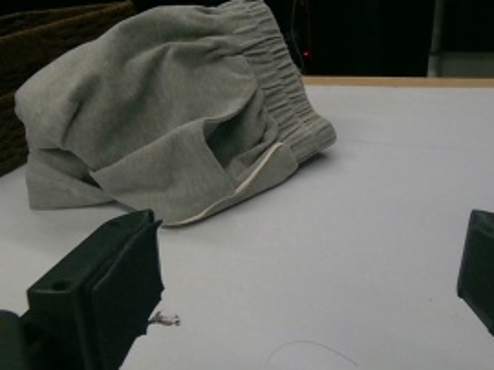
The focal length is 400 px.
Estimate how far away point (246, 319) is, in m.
0.208
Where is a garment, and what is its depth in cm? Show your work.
Position in the image: (171, 121)
Edge pixels: (27, 189), (289, 57)
Apparent size = √((289 - 27)² + (189 - 57)²) = 293 px
Real size ≈ 24.1 cm
Depth = focal length × real size / apparent size = 400 × 24.1 / 293 = 32.9 cm
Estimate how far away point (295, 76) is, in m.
0.327
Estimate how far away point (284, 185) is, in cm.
31.4
